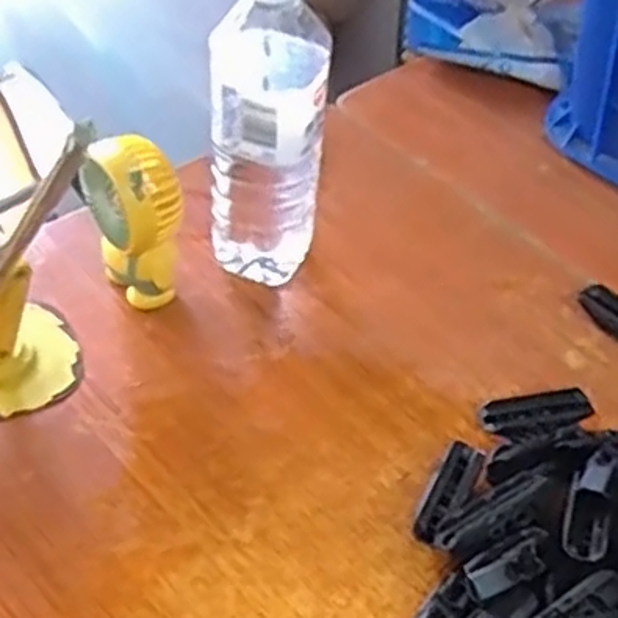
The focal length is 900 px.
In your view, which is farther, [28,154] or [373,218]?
[373,218]

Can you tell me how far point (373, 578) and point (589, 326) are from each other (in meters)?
0.25

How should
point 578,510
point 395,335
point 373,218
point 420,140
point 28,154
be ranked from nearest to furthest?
point 578,510 → point 28,154 → point 395,335 → point 373,218 → point 420,140

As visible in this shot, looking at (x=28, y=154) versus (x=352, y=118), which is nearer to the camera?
(x=28, y=154)

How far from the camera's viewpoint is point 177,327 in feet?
1.94

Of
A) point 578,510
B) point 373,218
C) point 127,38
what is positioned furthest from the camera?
point 127,38

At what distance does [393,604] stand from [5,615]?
0.646 feet

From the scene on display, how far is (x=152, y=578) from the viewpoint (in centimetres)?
45.9

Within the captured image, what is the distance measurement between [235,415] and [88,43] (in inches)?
25.30

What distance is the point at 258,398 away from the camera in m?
0.55

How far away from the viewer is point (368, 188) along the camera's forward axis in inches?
27.41

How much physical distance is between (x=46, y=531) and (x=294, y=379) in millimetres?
175

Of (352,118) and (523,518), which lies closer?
(523,518)

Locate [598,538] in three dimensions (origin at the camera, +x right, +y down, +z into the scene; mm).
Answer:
(146, 116, 440)

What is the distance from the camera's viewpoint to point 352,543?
48.3cm

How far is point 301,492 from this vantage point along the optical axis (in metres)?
0.51

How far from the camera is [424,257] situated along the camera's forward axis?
2.137ft

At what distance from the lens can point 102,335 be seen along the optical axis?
0.58 m

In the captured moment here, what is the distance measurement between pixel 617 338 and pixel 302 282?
21.7cm

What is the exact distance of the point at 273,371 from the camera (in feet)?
1.87

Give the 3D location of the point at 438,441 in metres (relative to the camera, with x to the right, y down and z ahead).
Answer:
(0.079, 0.081, 0.541)

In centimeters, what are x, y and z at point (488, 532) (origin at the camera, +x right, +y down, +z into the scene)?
(9.5, 11.8, 46.4)

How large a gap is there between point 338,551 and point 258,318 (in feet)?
0.59
